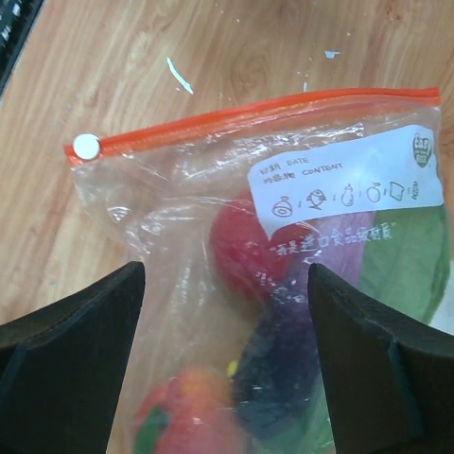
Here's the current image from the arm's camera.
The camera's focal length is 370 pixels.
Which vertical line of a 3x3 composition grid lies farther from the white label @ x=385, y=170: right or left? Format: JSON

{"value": "left"}

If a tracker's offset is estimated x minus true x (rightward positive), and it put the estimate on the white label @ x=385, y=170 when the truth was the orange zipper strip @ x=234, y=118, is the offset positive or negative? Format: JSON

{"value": "positive"}

